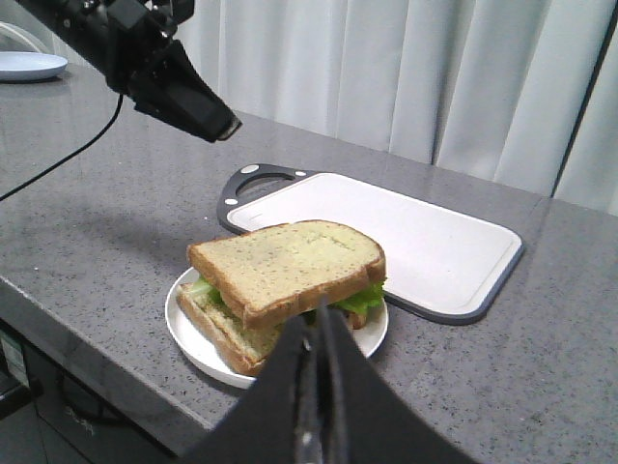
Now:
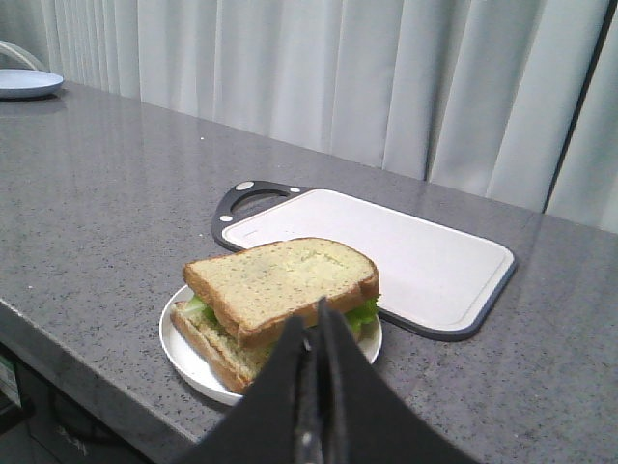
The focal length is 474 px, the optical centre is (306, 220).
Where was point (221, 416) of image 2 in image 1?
[227, 398]
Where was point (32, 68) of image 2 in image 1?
[36, 50]
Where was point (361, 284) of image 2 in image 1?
[367, 267]
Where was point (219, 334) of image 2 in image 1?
[225, 316]
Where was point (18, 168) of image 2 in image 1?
[23, 151]
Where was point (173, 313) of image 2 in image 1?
[179, 295]
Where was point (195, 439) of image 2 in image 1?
[201, 419]
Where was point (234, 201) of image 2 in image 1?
[239, 184]
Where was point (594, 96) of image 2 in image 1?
[606, 78]
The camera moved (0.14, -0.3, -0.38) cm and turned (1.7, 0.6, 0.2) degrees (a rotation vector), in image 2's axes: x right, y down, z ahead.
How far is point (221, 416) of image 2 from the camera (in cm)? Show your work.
Same point in image 1: (227, 398)
Lens distortion: small
Corrected for the turn = (227, 398) rotated by (-1.7, -0.6, -0.2) degrees = (222, 415)
Disparity in x = 222 - 221 = 1 px, too small to triangulate
Depth: about 32.9 cm
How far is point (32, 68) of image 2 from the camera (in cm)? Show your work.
Same point in image 1: (36, 50)
Lens distortion: small
Corrected for the turn = (36, 50) rotated by (-1.7, -0.6, -0.2) degrees = (32, 66)
Disparity in y = 66 - 68 = -2 px, too small to triangulate
Depth: about 133.8 cm
